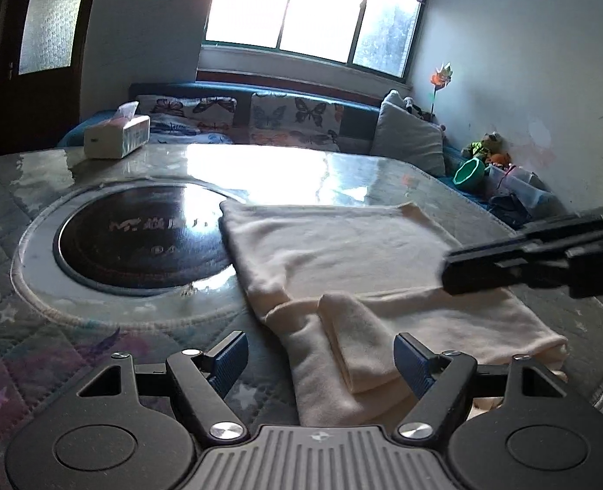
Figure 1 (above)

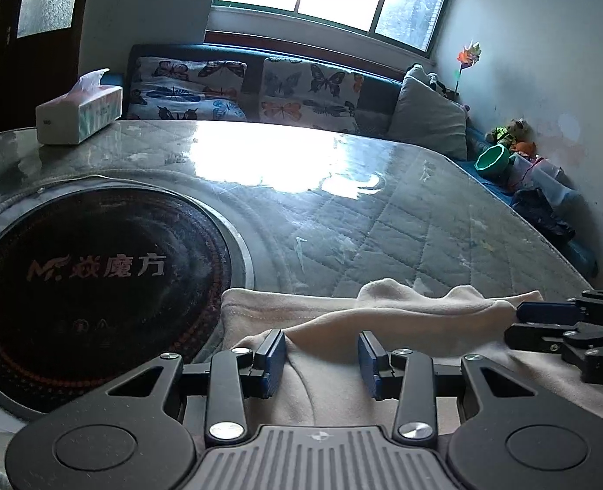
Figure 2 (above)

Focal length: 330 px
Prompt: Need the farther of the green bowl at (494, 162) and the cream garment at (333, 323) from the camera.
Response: The green bowl.

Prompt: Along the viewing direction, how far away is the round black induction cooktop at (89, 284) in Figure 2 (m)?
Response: 0.18m.

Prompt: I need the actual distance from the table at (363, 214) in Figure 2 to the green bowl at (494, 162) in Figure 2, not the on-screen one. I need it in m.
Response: 1.81m.

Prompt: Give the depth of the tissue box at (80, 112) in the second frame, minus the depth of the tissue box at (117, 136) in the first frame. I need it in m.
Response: -0.14m.

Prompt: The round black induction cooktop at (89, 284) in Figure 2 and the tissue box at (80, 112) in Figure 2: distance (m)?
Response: 0.27m.

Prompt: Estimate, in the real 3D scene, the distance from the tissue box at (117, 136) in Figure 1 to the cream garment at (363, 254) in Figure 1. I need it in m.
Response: 0.43m.

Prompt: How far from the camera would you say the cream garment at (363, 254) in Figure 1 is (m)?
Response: 0.33m.

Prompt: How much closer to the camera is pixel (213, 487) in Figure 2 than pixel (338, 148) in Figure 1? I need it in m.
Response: 2.00m.

